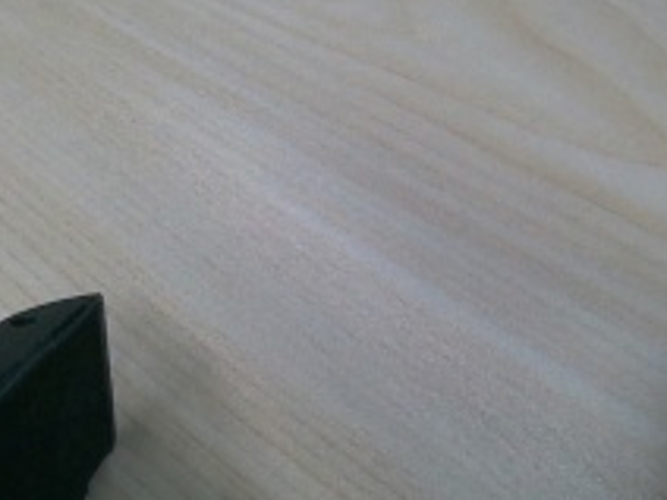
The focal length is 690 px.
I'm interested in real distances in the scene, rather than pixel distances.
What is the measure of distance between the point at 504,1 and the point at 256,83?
5.4 centimetres

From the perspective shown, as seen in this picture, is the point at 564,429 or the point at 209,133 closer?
the point at 564,429

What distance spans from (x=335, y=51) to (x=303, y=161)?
0.027 m

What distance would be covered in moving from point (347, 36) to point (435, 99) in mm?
23

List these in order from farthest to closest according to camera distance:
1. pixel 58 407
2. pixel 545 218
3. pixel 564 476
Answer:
pixel 545 218, pixel 564 476, pixel 58 407

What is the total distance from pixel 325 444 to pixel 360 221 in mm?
38

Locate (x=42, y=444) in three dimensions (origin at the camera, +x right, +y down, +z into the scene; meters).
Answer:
(-0.029, 0.020, 0.070)

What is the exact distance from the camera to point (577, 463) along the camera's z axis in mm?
95

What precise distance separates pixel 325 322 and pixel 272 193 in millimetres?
26

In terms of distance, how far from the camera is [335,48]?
13.6 cm

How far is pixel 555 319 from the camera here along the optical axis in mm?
106

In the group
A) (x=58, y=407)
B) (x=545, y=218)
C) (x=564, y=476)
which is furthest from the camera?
(x=545, y=218)

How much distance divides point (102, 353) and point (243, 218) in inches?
1.60

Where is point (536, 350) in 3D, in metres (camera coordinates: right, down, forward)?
(0.031, 0.015, 0.104)

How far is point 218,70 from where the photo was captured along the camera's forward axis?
134 mm

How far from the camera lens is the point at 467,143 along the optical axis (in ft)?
0.405

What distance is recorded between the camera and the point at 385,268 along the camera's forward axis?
111 mm

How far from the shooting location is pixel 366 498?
0.094 meters

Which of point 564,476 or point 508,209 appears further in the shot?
point 508,209

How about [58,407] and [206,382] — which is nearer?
[58,407]

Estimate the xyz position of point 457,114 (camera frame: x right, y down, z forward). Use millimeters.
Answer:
(23, -25, 127)

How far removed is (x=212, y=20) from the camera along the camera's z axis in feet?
0.461

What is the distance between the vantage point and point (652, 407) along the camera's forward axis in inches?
3.87
